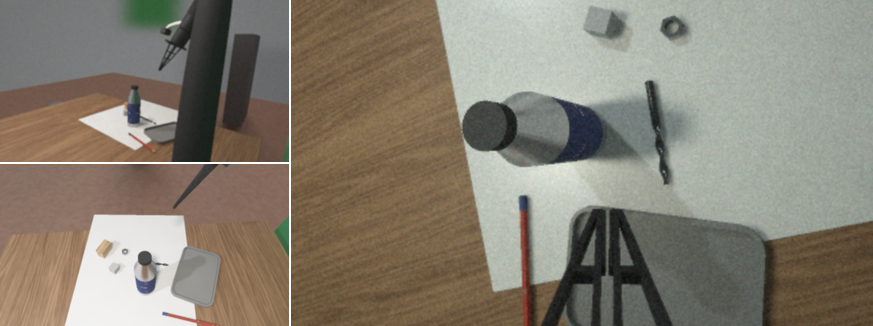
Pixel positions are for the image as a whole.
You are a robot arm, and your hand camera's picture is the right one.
Sideways move to line up with the nut, please.
a. left 5 centimetres
b. right 5 centimetres
b.
Sideways move to line up with the bottle, please.
a. left 5 centimetres
b. right 5 centimetres
a.
Sideways move to line up with the tray, please.
a. left 7 centimetres
b. right 7 centimetres
b.
Sideways move to line up with the pencil, please.
a. left 8 centimetres
b. right 8 centimetres
a.
Sideways move to line up with the drill bit, please.
a. left 4 centimetres
b. right 4 centimetres
b.
Which way should you move, and how far in each direction, so you point directly at the block at <600, 22>?
a. left 1 centimetre, then up 2 centimetres
b. left 1 centimetre, then down 2 centimetres
a.
